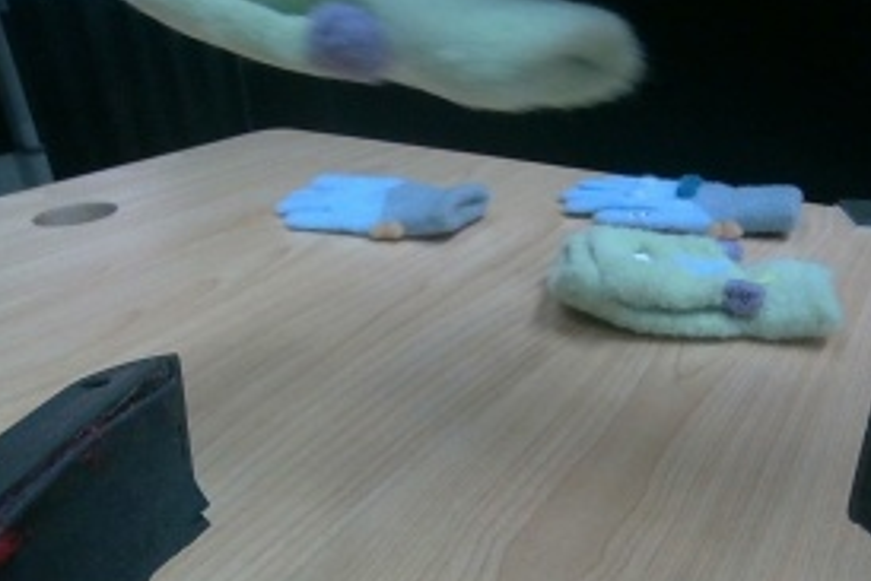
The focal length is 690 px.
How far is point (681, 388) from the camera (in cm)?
24.8
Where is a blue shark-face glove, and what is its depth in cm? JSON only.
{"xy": [351, 204], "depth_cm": 41.2}
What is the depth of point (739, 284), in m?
0.275
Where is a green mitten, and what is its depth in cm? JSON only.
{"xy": [662, 284], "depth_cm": 27.6}
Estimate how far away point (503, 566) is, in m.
0.177
